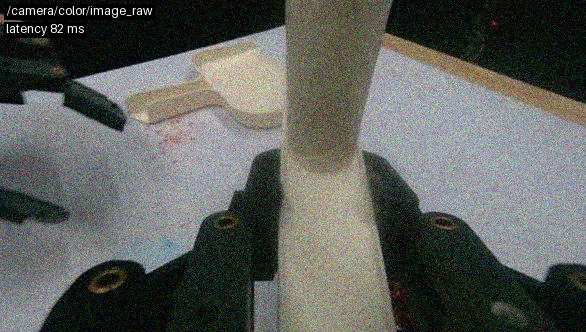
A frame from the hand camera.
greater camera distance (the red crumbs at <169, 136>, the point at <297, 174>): the red crumbs at <169, 136>
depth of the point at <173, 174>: 24.3cm
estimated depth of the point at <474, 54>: 161.6cm
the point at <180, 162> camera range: 25.4cm
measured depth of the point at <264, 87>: 34.7cm
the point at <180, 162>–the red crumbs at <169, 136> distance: 4.1cm
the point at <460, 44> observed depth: 159.0cm
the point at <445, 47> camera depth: 154.0cm
